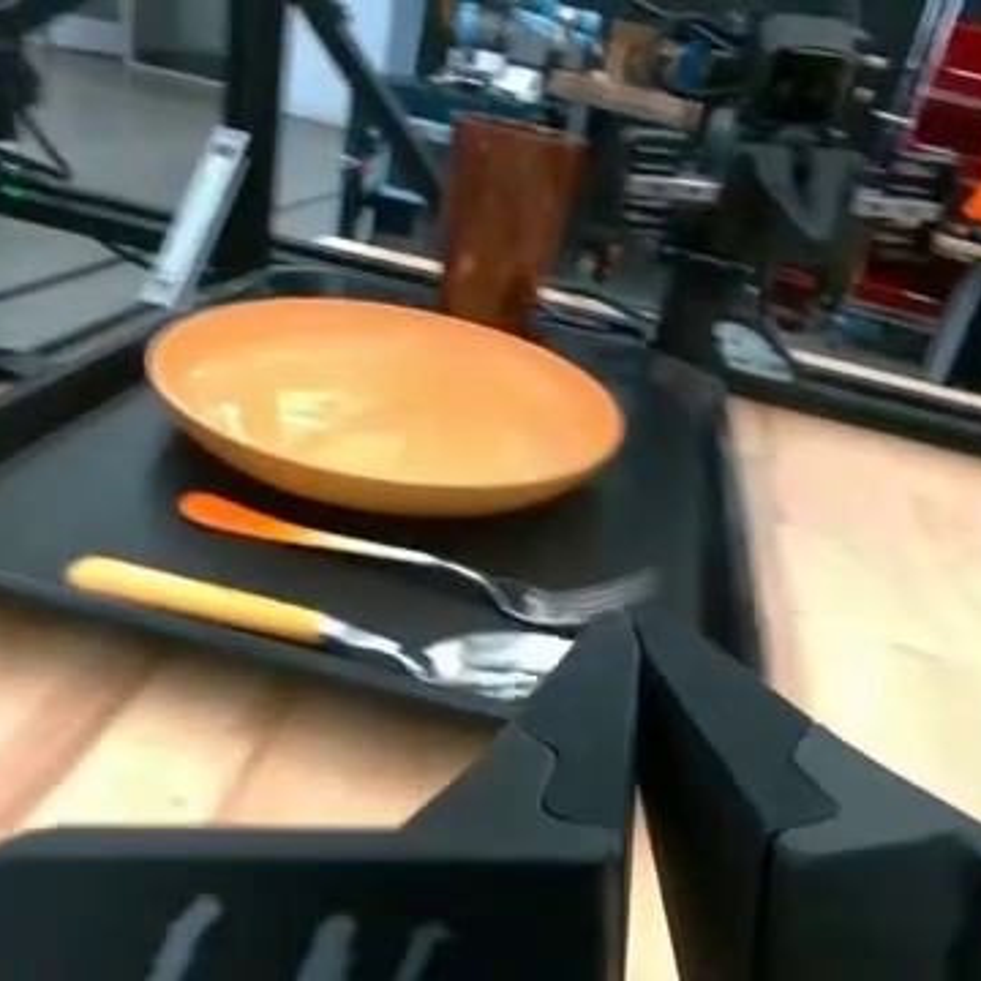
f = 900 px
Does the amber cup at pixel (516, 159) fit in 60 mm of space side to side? No
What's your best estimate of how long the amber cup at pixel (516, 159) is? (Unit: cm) 12.7 cm
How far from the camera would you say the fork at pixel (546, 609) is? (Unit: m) 0.374 m
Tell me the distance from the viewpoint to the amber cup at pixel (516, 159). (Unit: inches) 21.4 in
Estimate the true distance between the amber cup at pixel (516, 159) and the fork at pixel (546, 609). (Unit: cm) 30.6 cm
